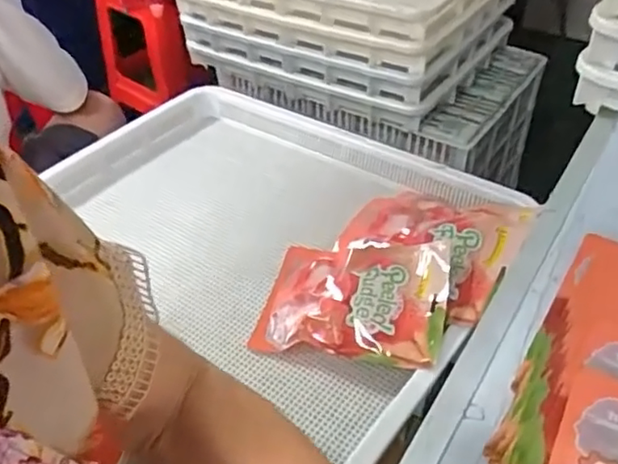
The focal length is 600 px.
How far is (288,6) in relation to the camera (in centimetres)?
119.5

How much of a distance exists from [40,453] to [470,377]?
37.7 cm

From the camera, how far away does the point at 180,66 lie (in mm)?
1762

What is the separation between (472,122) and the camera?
1286 mm

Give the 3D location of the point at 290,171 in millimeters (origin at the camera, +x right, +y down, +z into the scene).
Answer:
(-30, -97, 982)

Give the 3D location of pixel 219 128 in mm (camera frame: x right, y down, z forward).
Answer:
(-155, -179, 1056)

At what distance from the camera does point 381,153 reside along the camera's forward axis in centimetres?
90.9

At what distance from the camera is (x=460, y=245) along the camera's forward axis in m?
0.689

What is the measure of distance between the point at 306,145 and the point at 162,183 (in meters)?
0.281

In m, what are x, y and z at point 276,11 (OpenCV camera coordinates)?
(-0.064, -0.438, 1.222)

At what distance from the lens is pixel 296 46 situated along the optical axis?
1263 millimetres

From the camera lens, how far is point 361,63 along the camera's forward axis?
120.0 centimetres

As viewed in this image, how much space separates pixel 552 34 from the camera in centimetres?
237.2

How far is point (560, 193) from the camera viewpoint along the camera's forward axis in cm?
70.6

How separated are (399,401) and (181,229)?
547mm

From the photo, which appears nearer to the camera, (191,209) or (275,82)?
(191,209)

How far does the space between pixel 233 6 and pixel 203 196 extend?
18.54 inches

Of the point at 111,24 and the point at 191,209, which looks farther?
the point at 111,24

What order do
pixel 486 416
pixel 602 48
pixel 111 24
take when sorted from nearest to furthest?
pixel 486 416, pixel 602 48, pixel 111 24

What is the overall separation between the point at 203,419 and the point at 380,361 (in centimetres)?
33.1

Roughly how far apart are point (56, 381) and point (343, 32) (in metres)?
1.039

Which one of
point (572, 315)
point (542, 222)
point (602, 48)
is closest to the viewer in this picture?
point (572, 315)

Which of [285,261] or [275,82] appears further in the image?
[275,82]
